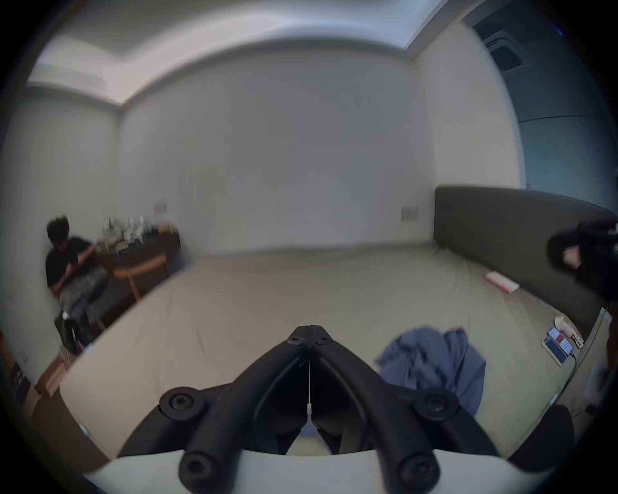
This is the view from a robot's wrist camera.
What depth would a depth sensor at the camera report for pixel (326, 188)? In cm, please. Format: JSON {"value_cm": 129.6}
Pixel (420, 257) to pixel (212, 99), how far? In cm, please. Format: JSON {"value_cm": 201.2}
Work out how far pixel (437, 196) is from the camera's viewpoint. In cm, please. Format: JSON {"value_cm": 121.4}
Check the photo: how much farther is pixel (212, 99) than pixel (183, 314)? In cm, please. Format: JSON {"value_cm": 44.4}
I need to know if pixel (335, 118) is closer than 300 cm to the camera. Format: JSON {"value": true}
